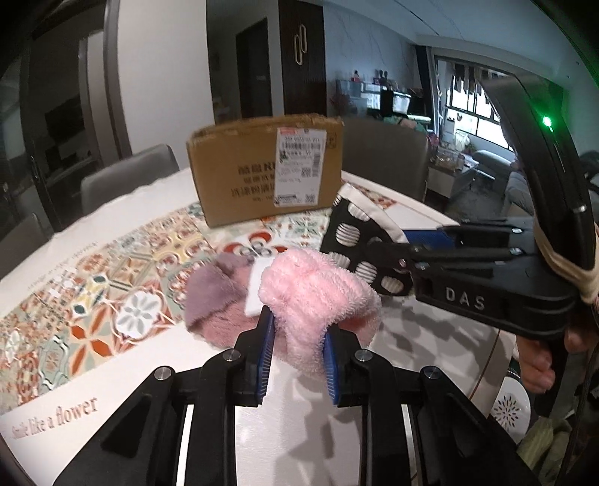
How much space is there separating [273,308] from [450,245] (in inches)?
5.16

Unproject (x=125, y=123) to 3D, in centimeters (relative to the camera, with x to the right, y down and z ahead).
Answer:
(-103.4, -79.2, 93.5)

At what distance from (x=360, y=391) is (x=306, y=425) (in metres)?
0.13

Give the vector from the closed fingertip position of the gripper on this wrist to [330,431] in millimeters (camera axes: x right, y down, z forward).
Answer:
(27, 106, 11)

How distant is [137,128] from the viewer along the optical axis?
1000 millimetres

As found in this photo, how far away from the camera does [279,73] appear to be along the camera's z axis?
6.725ft

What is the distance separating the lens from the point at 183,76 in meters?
0.98

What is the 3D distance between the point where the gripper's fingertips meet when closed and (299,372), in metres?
0.09

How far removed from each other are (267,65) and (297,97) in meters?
0.63

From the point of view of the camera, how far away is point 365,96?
2.75 m

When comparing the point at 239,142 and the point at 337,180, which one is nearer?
the point at 239,142

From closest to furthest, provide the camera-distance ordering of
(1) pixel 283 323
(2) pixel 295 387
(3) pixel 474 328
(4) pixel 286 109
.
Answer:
1. (1) pixel 283 323
2. (2) pixel 295 387
3. (3) pixel 474 328
4. (4) pixel 286 109

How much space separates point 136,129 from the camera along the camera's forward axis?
1.00m

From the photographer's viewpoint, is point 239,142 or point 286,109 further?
point 286,109

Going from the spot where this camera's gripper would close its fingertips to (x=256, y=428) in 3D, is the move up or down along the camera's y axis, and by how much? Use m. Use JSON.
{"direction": "down", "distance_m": 0.106}

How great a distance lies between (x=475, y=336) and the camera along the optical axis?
18.9cm

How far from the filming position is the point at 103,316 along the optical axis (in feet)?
0.74

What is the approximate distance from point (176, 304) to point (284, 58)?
2.81 metres

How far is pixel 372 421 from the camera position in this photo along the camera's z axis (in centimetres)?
4.6

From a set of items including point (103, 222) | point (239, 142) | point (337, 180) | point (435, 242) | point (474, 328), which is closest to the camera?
point (435, 242)

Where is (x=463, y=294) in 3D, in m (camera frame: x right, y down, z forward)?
(0.067, 0.016, 0.074)

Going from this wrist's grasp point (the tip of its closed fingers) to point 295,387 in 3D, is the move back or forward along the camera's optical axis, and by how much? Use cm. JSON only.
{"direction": "forward", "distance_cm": 4.3}

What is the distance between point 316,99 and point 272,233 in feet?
9.37

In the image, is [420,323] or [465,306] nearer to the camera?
[465,306]

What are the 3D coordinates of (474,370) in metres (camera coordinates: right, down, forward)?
(0.181, 0.118, 0.159)

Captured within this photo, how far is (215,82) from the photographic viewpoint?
307.2 cm

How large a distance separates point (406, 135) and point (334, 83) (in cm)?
280.5
